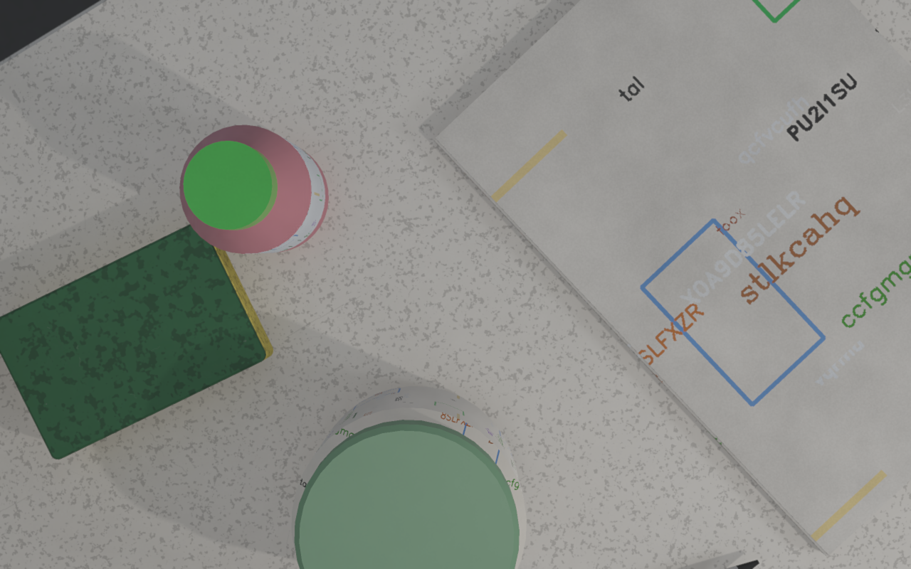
Prompt: Report the depth value at the bottle located at [253, 191]. In cm, please.
Response: 42.5 cm

Prompt: Using depth, how far is the sponge located at [130, 340] from the surface at [188, 524]? In cm, please.
Response: 8.7 cm

Prompt: The sponge located at [130, 340] is how far from the camera? In cm, please.
Response: 50.3 cm

Prompt: What distance separates the surface at [886, 402] from the camera? In cm, please.
Response: 52.2 cm

